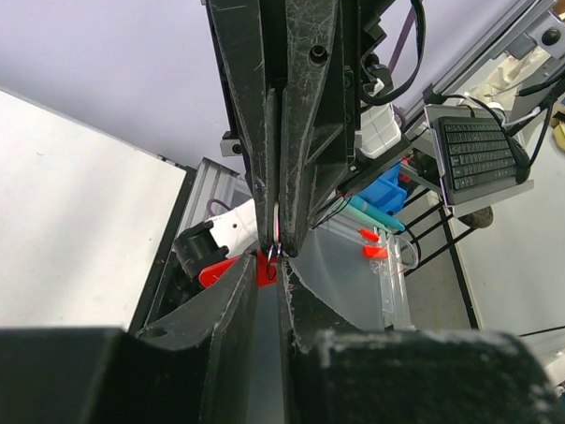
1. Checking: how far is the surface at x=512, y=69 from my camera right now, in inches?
About 23.1 inches
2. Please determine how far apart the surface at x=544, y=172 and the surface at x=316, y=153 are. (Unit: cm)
About 263.3 centimeters
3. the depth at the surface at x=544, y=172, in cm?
About 225.6 centimeters
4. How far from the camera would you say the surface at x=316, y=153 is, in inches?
About 6.8 inches
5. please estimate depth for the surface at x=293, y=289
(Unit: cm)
About 10.2 centimeters
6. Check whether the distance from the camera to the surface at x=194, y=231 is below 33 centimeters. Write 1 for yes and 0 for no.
0
